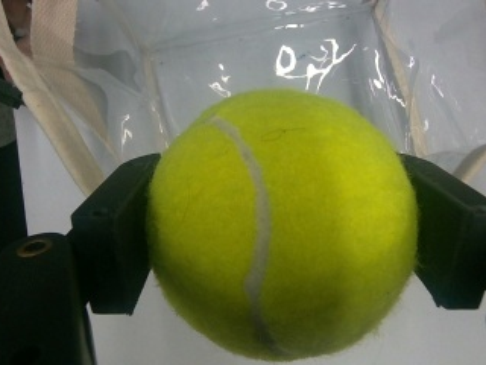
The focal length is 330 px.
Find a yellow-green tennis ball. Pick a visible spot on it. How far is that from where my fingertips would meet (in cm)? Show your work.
Where the fingertips would meet: at (276, 201), depth ≈ 11.2 cm
Yellow-green tennis ball: at (283, 201), depth ≈ 6.8 cm
Forward = object depth - fingertip depth = 6.8 - 11.2 = -4.4 cm
Right of the fingertips ≈ -0.2 cm
Down from the fingertips ≈ -0.3 cm
Distance = √(forward² + right² + down²) = √((-4.4)² + (-0.2)² + (-0.3)²) = 4.4 cm
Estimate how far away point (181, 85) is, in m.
0.341
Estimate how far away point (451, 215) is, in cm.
7.5
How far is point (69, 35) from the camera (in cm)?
17.3
